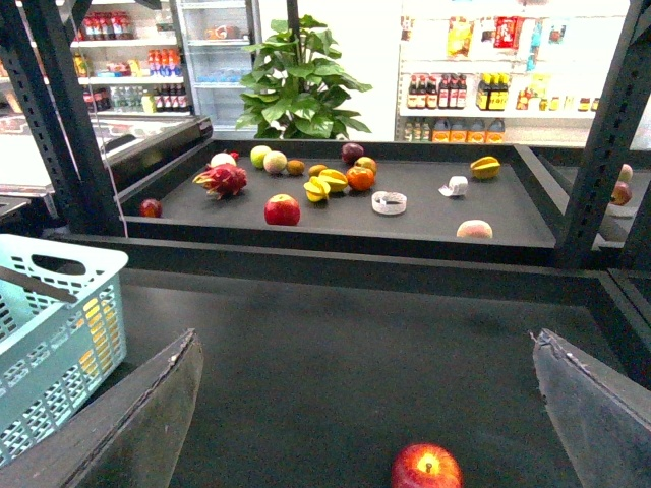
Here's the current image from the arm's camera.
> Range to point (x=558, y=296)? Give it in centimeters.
74.9 cm
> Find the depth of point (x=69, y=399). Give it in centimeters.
54.4 cm
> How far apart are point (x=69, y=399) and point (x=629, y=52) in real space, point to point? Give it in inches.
36.7 in
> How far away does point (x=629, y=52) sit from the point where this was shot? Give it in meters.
0.588 m
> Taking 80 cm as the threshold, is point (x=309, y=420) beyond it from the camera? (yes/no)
no
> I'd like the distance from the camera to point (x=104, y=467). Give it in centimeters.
6.4 cm
